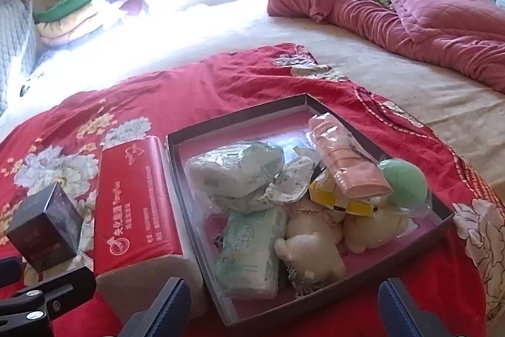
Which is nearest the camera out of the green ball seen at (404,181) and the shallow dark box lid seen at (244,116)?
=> The green ball is nearer the lens.
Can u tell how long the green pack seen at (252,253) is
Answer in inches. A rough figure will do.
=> I'd put the green pack seen at (252,253) at 3 inches.
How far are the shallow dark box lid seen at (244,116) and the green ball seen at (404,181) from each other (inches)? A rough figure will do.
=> That's roughly 11 inches.
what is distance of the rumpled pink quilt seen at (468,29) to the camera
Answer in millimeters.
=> Roughly 587 millimeters from the viewpoint.
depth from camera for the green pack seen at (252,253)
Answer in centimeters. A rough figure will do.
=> Looks like 22 centimeters.
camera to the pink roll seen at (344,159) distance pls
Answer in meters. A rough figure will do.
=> The depth is 0.23 meters.
